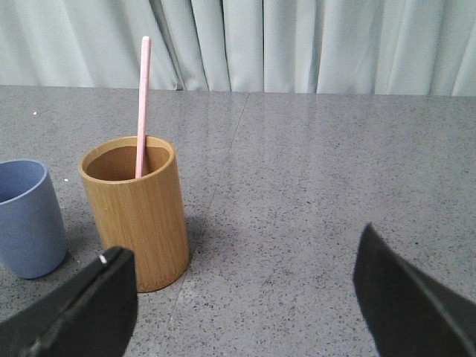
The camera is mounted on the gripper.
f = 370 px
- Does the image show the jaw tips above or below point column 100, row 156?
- below
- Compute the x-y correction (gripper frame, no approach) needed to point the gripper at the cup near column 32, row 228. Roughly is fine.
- left: 19 cm, then down: 10 cm
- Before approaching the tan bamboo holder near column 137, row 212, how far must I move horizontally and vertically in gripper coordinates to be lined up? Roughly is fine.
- left: 9 cm, then down: 7 cm
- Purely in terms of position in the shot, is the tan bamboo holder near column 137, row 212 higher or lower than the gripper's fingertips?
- higher
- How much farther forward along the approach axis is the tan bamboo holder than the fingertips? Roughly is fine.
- approximately 17 cm
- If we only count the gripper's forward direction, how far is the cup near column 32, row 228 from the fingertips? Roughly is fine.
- approximately 20 cm
